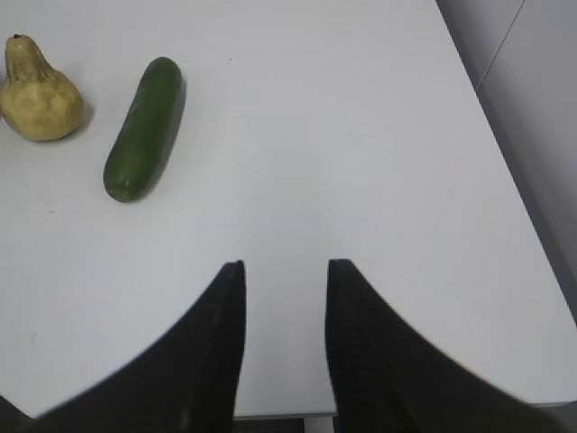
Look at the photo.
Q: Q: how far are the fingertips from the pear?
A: 361 mm
